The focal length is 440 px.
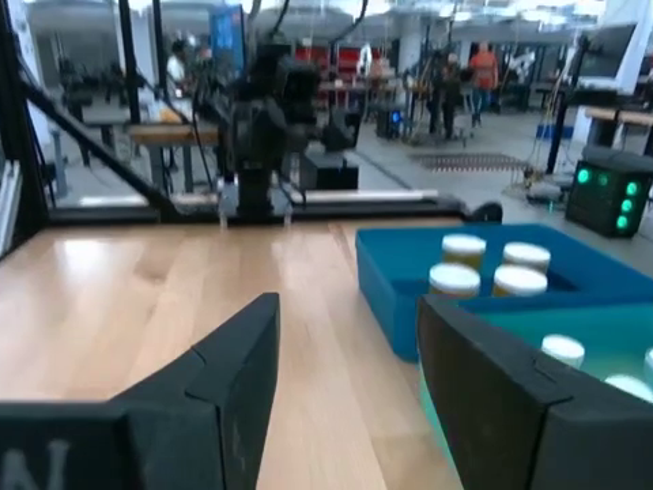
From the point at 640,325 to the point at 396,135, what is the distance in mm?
4267

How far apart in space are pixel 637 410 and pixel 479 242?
431 mm

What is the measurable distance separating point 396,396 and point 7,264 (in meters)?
0.514

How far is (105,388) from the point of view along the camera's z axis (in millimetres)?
340

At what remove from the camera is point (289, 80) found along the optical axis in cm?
53.7

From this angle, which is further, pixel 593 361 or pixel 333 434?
pixel 593 361

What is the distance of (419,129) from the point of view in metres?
4.464

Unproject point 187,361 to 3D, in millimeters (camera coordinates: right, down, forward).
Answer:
(-23, 19, 69)

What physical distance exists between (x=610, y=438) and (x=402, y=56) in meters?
4.587

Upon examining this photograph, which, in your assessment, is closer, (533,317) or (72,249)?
(533,317)

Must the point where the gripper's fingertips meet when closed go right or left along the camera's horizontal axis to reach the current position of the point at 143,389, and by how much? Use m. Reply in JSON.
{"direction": "left", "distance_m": 0.031}

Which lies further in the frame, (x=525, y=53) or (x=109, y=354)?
(x=525, y=53)

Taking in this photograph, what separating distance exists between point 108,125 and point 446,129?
3332mm

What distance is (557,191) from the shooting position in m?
3.207

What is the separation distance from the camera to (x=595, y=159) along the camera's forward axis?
8.953 feet

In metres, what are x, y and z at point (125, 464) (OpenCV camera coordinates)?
(-0.017, 0.019, 0.036)

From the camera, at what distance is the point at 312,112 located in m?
0.541

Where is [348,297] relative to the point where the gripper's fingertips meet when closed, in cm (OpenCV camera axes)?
(1.9, 4.0, 37.9)

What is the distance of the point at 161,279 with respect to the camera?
0.511m

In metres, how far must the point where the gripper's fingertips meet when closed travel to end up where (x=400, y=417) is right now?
0.250

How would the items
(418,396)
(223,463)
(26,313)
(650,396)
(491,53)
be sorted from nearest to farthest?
1. (223,463)
2. (650,396)
3. (418,396)
4. (26,313)
5. (491,53)

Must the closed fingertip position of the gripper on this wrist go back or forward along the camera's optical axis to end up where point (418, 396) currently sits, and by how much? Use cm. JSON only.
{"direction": "forward", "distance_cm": 23.9}

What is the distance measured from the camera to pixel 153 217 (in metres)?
0.682

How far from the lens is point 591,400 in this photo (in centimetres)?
5.8

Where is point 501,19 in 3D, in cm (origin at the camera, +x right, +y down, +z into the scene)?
(161.8, -209.2, 409.0)

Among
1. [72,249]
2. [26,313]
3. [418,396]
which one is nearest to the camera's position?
[418,396]

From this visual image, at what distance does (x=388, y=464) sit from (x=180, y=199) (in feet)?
1.898
